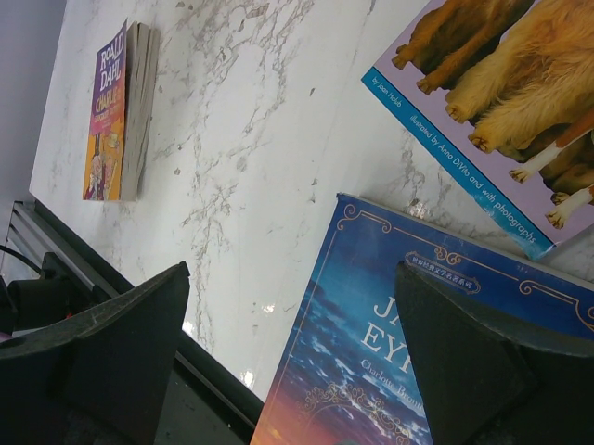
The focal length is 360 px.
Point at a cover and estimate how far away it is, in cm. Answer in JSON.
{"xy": [108, 107], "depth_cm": 43.1}
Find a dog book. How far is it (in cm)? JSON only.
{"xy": [485, 79], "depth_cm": 19.3}
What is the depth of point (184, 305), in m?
0.144
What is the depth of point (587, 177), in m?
0.160
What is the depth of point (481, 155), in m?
0.189
